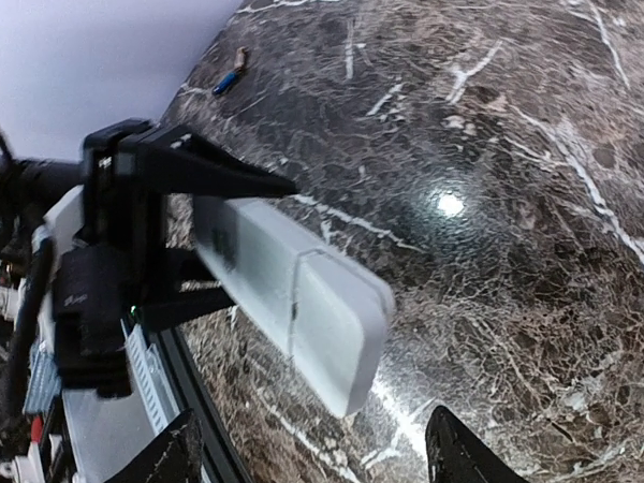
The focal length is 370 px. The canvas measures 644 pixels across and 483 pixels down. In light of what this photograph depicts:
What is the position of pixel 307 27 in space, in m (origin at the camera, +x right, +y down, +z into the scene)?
(-0.016, -0.256, 0.390)

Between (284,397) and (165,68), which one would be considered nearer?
(284,397)

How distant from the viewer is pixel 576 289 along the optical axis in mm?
174

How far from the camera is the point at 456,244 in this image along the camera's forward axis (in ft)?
0.748

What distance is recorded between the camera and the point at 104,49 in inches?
19.05

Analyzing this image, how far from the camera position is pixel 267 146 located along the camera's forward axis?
37.1 cm

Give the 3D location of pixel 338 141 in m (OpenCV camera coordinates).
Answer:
(0.015, -0.087, 0.313)

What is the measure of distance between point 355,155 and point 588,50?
8.08 inches

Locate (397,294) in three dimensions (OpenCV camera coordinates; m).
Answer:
(0.051, 0.036, 0.245)

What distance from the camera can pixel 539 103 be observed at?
210mm

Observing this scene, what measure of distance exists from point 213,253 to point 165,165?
0.058 metres

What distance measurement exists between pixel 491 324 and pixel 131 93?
643 millimetres

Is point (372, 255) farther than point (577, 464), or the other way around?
point (372, 255)

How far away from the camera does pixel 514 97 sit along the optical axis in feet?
0.728

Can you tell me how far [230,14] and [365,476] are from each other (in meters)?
0.681

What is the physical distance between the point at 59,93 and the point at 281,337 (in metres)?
0.617

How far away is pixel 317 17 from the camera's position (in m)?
0.384

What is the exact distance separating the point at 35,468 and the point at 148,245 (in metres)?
0.981

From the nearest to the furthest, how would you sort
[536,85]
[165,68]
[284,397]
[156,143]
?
[156,143] → [536,85] → [284,397] → [165,68]

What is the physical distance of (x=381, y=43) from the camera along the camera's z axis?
1.018 feet

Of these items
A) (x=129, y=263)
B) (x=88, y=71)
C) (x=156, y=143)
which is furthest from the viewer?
(x=88, y=71)

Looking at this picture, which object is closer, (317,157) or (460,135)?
(460,135)

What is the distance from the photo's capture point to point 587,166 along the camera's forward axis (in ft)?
0.601
